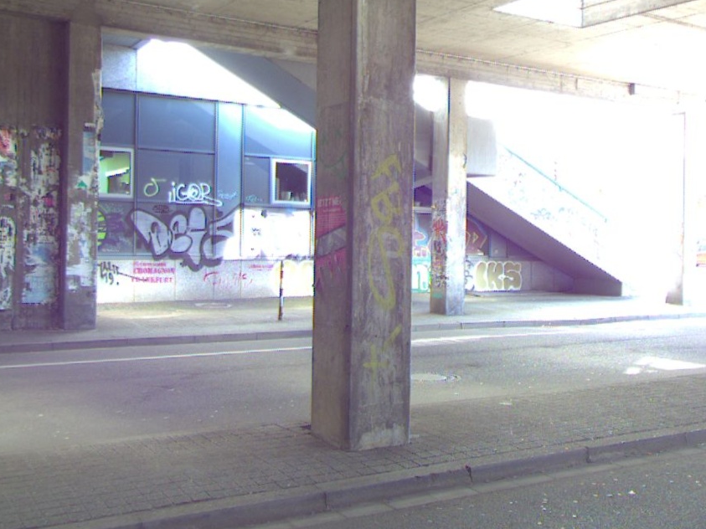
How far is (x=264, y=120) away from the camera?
58.4ft

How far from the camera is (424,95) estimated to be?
16217 mm

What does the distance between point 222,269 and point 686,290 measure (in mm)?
11045

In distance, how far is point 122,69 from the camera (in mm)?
16081

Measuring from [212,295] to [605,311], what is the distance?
8001 millimetres

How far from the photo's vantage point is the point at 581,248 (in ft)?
67.3

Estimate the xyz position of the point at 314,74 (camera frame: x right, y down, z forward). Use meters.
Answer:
(-0.26, -1.22, 5.46)

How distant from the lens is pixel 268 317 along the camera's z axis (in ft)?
45.0

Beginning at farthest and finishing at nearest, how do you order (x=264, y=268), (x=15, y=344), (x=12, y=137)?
1. (x=264, y=268)
2. (x=12, y=137)
3. (x=15, y=344)

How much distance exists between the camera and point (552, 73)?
17.3 m

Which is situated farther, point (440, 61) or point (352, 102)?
point (440, 61)

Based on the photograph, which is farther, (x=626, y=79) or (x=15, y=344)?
(x=626, y=79)

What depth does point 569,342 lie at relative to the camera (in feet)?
37.2

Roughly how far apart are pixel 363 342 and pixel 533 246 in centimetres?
1689

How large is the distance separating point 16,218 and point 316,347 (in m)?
8.14

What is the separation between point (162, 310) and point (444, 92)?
6.62 m

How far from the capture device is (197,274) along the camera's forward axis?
1716 centimetres

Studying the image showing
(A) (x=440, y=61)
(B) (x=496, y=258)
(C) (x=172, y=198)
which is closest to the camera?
(A) (x=440, y=61)

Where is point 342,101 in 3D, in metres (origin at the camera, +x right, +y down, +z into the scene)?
(-0.07, -0.99, 5.17)

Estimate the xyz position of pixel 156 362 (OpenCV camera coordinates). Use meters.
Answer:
(-2.22, 1.06, 9.36)

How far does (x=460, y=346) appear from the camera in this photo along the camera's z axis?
10996 mm

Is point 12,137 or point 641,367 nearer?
point 641,367

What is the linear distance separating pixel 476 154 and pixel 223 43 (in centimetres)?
596
